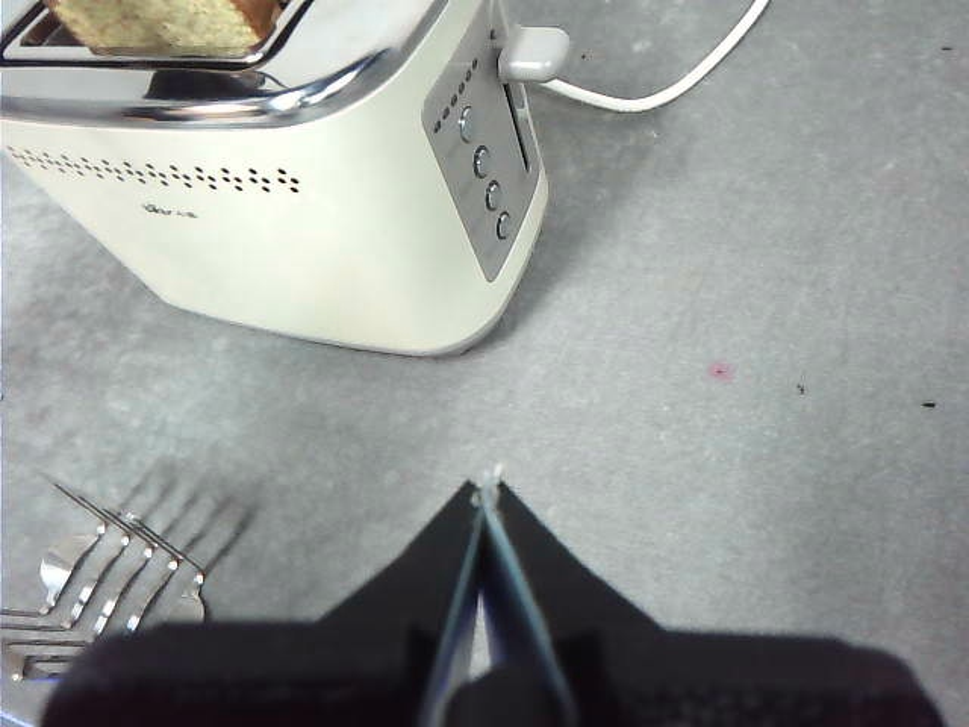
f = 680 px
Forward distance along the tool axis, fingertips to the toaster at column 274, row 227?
17.9 cm

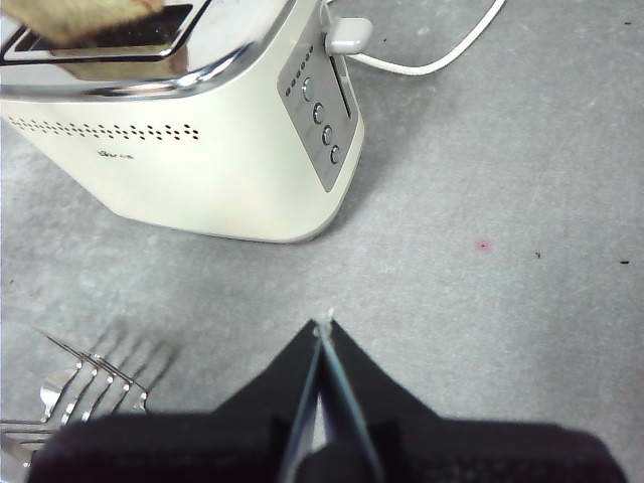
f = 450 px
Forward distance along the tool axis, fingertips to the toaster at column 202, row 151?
16.4 cm

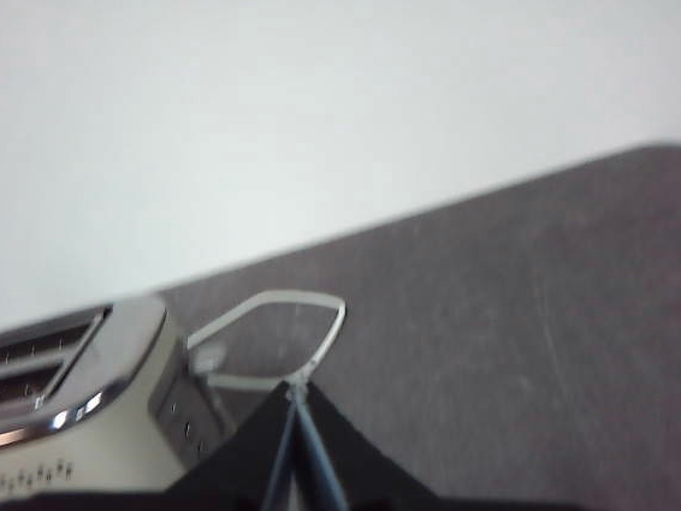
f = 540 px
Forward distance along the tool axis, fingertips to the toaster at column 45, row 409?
15.7 cm

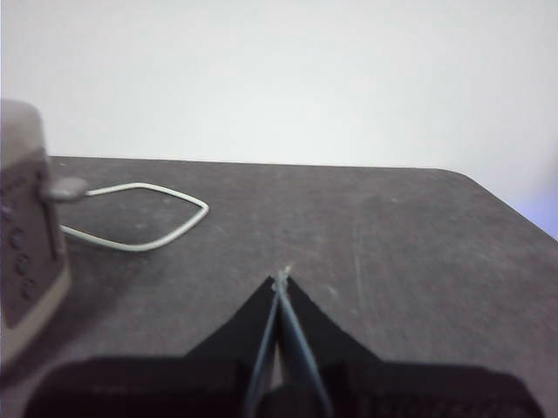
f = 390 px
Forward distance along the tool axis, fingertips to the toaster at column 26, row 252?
13.3 cm

